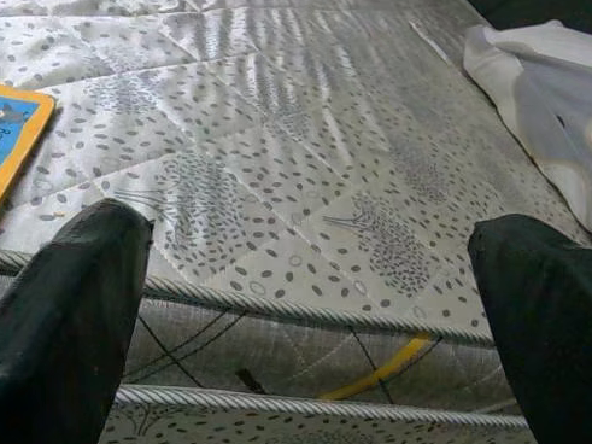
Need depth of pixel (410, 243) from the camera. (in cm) That's 41.9 cm.
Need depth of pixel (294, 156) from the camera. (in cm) That's 43.7 cm.
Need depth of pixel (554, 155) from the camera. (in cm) That's 67.8 cm.
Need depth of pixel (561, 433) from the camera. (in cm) That's 7.6 cm.
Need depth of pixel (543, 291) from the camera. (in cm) That's 7.9 cm.
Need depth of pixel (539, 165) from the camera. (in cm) That's 70.2 cm.
